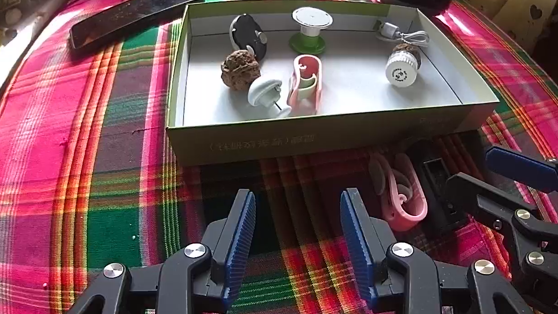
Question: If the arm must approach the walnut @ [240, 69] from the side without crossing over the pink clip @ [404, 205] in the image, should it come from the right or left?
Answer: Left.

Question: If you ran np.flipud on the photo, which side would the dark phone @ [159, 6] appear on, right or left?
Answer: Left.

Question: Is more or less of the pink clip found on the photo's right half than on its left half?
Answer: More.

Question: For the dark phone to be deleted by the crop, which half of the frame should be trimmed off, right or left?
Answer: Left.

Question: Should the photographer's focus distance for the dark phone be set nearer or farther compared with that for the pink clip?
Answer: Farther.

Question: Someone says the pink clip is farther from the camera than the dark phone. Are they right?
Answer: No.

